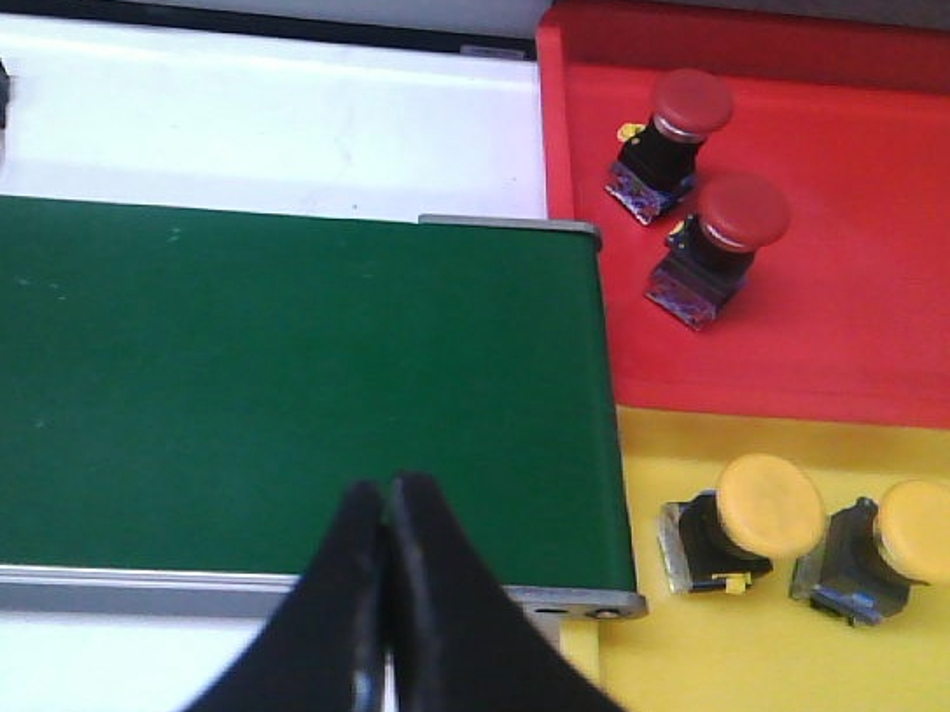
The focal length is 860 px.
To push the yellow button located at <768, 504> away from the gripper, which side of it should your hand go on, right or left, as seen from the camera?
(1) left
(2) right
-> 1
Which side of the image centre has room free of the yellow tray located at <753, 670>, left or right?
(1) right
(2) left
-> 2
